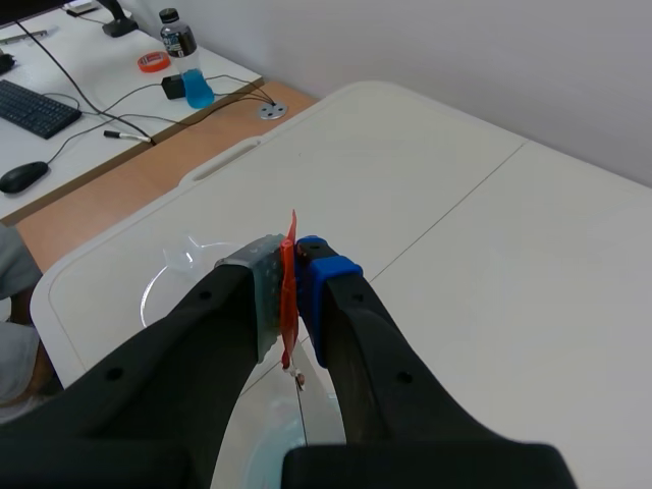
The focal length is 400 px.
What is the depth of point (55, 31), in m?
1.461
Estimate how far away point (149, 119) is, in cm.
100.0
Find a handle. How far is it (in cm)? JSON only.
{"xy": [205, 170], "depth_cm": 52.7}
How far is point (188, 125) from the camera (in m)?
0.988
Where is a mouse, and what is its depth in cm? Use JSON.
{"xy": [23, 175], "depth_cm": 87.7}
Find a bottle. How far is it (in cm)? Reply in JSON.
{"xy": [177, 36], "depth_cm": 87.6}
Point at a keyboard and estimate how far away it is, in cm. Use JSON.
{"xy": [28, 109], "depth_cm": 107.8}
